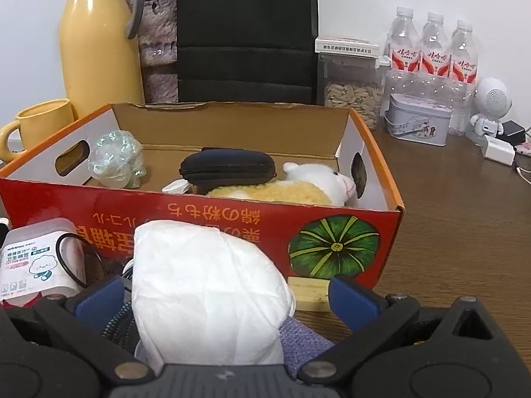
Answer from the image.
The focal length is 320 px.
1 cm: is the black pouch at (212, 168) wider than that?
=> Yes.
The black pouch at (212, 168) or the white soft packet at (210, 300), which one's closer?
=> The white soft packet.
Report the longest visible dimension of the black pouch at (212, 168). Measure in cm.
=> ~6.9 cm.
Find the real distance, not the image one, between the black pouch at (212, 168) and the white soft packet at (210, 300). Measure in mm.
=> ~115 mm.
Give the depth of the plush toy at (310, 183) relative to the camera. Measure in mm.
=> ~232 mm.
